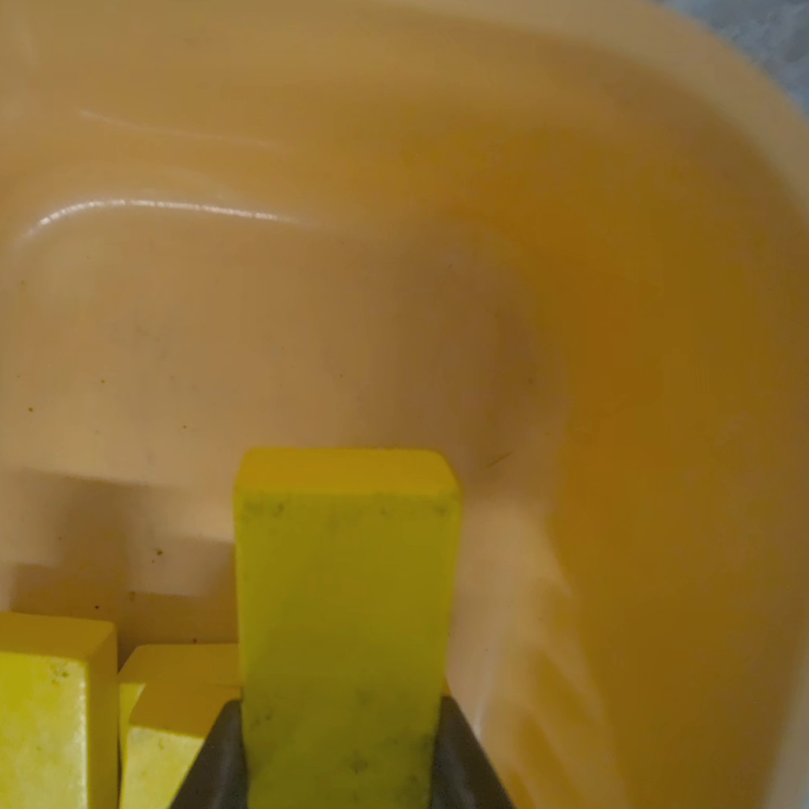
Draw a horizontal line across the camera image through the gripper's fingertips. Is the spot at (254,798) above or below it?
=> below
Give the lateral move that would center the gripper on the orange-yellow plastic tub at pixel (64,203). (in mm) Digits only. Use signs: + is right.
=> -60
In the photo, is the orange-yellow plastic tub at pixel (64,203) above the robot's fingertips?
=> yes
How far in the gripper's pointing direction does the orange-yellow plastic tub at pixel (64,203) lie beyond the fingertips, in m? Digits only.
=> 0.059
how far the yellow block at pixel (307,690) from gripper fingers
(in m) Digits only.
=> 0.022
